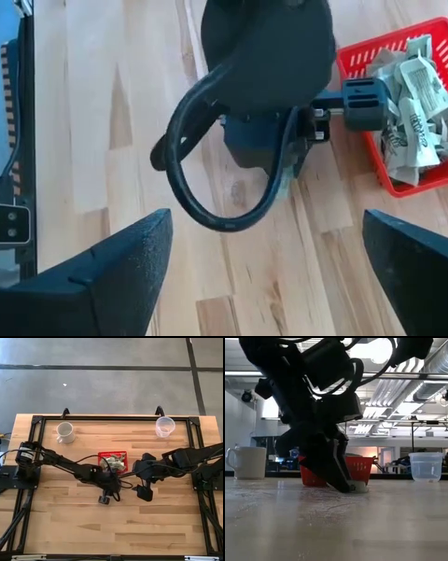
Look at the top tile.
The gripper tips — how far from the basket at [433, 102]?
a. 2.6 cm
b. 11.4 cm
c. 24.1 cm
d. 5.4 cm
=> c
